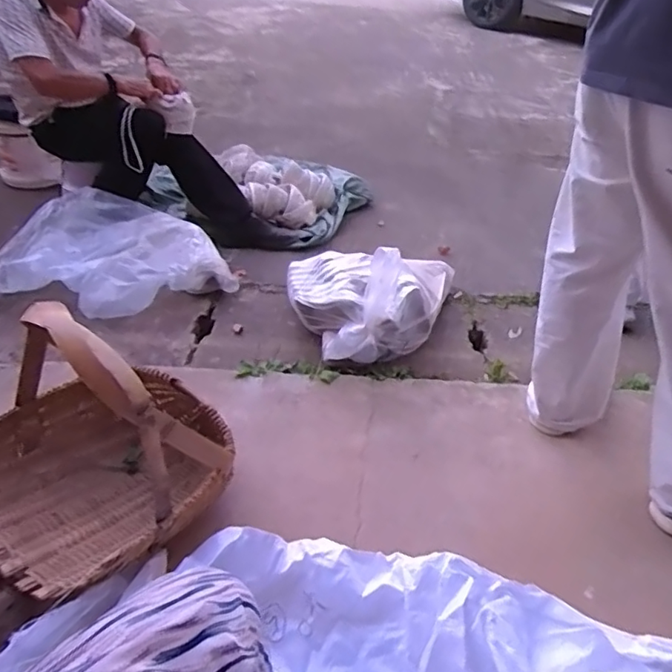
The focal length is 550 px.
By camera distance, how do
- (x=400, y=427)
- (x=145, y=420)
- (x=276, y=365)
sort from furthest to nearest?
(x=276, y=365) > (x=400, y=427) > (x=145, y=420)

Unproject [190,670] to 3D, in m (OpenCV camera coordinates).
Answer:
(-0.063, 0.146, 0.257)

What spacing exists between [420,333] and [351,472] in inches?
19.62

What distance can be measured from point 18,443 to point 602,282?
1.165m

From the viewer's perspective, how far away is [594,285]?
3.563 feet

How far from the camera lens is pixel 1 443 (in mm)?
1042

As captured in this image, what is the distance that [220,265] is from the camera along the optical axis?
5.844 feet

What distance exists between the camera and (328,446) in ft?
4.173

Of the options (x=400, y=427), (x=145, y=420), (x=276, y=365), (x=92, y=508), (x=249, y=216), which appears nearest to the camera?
(x=145, y=420)

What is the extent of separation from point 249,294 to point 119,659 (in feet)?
5.442

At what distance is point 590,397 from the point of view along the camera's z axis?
126.6 centimetres

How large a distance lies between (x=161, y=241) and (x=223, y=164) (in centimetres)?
71.6

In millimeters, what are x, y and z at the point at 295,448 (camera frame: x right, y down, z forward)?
(-87, 249, 1262)

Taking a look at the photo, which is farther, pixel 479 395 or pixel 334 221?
pixel 334 221

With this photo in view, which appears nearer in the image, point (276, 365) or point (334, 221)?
point (276, 365)

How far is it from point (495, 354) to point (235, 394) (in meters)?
0.782

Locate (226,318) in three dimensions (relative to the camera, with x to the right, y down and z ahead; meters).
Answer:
(-0.337, -0.059, 1.743)

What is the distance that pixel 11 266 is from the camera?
1725mm

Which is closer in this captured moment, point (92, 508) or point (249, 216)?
point (92, 508)

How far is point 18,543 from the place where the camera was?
96.0 cm

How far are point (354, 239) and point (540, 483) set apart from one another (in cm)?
124.5

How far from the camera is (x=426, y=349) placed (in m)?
1.603

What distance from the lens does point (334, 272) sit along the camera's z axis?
1568mm
